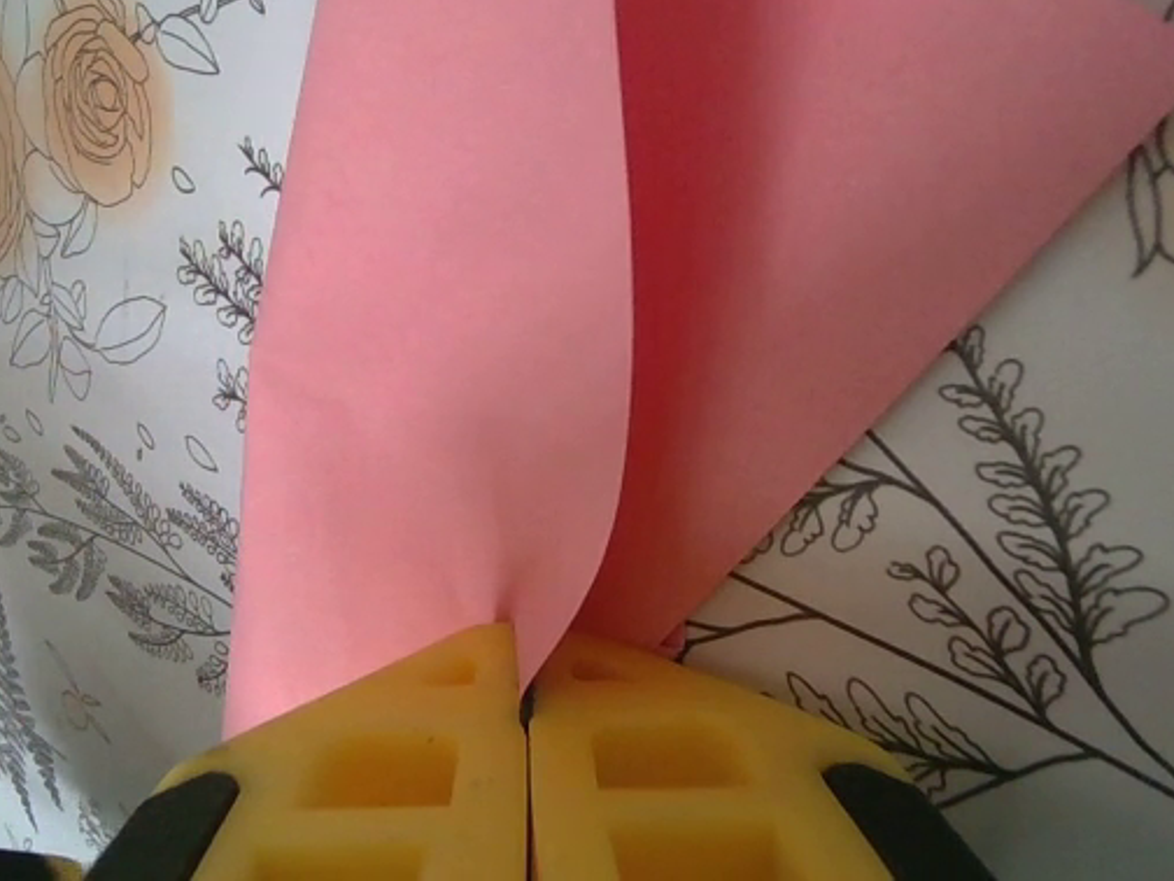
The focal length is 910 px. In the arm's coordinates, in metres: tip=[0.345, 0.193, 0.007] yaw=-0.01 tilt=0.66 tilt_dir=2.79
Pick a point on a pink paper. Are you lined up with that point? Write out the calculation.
Pink paper: at (853, 101)
Going straight down, the gripper lands at: (532, 663)
Error right in the image ≈ 0.029 m
Error up in the image ≈ 0.055 m
Image right, in the arm's axes = (cos(yaw), sin(yaw)) = (cos(-0.01), sin(-0.01)) = (1.000, -0.010)
Image up, in the arm's axes = (-sin(yaw), cos(yaw)) = (0.010, 1.000)
Move = error right * image right + error up * image up = 0.029 * (1.000, -0.010) + 0.055 * (0.010, 1.000) = (0.030, 0.055) m
New position = tip + move = (0.345, 0.193) + (0.030, 0.055) = (0.375, 0.248) m
Length of the move = sqrt(0.030^2 + 0.055^2) = 0.063 m
Lined up (within 0.02 m)? 0.063 >= 0.02, so no
